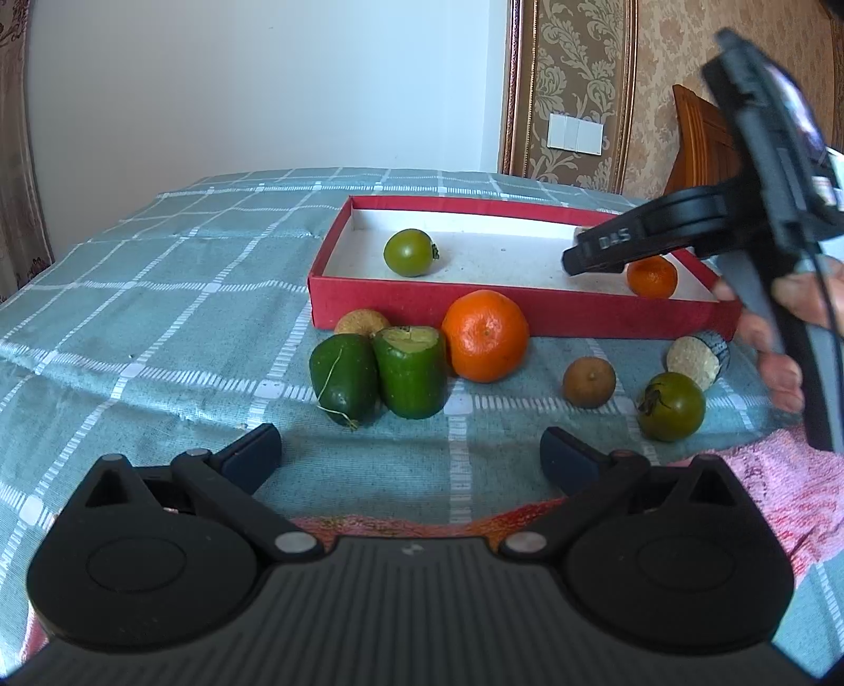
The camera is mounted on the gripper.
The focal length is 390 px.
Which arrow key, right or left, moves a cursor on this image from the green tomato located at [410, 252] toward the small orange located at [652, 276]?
Right
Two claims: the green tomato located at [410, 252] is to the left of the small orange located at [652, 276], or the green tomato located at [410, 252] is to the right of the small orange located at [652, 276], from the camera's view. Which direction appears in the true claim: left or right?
Left
